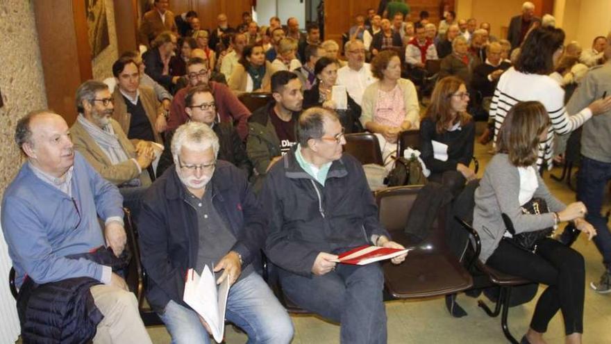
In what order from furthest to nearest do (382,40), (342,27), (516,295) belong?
1. (342,27)
2. (382,40)
3. (516,295)

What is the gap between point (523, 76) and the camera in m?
3.77

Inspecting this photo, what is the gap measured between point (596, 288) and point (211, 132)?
2.77 m

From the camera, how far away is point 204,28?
14438 millimetres

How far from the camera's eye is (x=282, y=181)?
2.75 metres

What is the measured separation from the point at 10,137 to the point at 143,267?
128 cm

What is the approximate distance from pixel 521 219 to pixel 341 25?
1279 cm

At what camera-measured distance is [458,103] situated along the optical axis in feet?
12.8

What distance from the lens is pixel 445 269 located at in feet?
9.69

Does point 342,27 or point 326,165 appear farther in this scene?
point 342,27

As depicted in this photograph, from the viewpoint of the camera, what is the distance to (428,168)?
4047 mm

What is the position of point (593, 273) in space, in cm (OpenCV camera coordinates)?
(205, 72, 382)

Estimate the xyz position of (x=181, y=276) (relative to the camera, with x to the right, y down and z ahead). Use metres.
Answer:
(-0.58, 0.49, 2.53)

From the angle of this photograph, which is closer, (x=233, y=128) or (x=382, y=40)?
(x=233, y=128)

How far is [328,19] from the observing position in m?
14.9

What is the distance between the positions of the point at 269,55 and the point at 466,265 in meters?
6.09

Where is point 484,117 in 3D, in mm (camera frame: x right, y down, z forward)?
(2411, -728, 7246)

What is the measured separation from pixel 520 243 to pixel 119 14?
6.77 metres

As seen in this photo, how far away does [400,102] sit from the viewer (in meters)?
4.93

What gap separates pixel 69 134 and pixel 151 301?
897mm

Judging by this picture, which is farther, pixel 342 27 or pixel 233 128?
pixel 342 27

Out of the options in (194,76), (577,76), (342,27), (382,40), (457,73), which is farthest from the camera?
(342,27)

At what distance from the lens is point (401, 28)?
1177 cm
